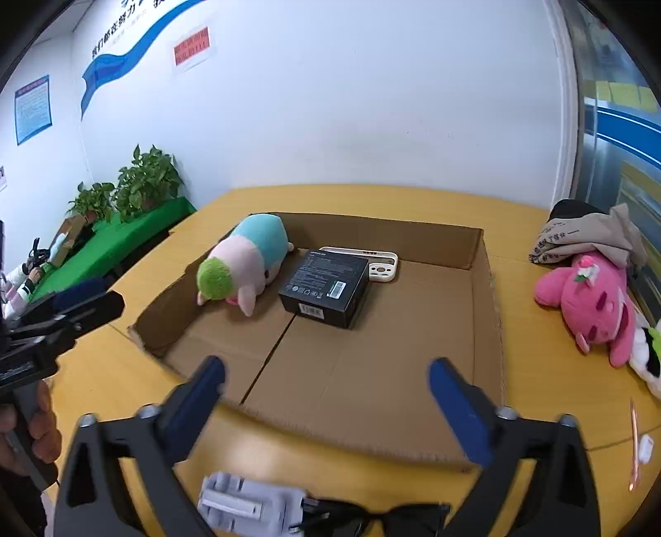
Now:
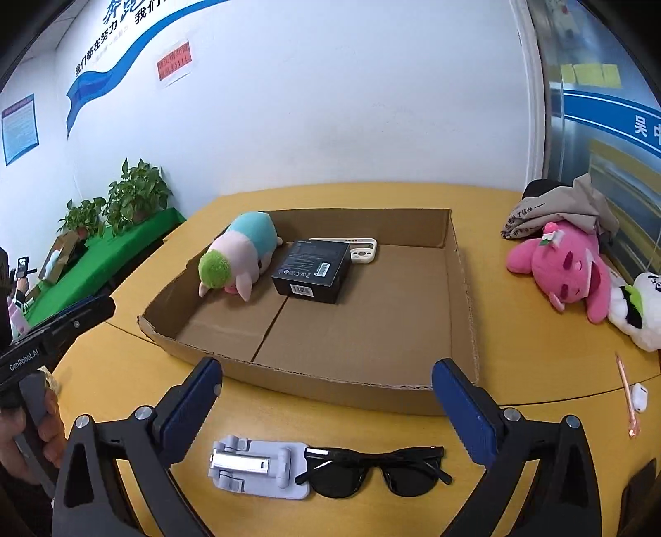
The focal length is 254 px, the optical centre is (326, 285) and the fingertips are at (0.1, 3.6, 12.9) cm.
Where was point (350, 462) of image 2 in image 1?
[349, 516]
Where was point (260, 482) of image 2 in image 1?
[251, 525]
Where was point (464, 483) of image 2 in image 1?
out of view
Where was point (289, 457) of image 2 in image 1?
[284, 505]
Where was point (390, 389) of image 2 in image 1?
[406, 454]
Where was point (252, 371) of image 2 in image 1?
[249, 403]
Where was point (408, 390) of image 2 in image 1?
[426, 457]
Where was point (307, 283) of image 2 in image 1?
[318, 305]
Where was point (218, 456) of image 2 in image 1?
[207, 492]
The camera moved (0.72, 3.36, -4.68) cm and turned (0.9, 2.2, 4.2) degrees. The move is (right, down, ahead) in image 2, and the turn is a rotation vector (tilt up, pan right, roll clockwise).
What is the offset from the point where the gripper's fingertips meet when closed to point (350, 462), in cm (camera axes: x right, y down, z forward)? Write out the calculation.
In image 1: (349, 516)
Lens distortion: too large to triangulate
Depth by eye ≈ 19.4 cm
Right of the camera ≈ 2.2 cm
Down from the camera ≈ 16.5 cm
From the fingertips = (right, down, depth) - fingertips = (2.2, 16.5, 19.4) - (0.1, 3.6, 12.9) = (2.1, 12.9, 6.5) cm
Between the fingers? no
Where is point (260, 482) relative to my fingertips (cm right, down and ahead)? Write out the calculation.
In image 1: (251, 525)
Lens distortion: too large to triangulate
Depth by eye ≈ 18.6 cm
Right of the camera ≈ -6.5 cm
Down from the camera ≈ 19.3 cm
From the fingertips = (right, down, depth) - fingertips = (-6.5, 19.3, 18.6) - (0.1, 3.6, 12.9) = (-6.6, 15.7, 5.7) cm
Between the fingers? no
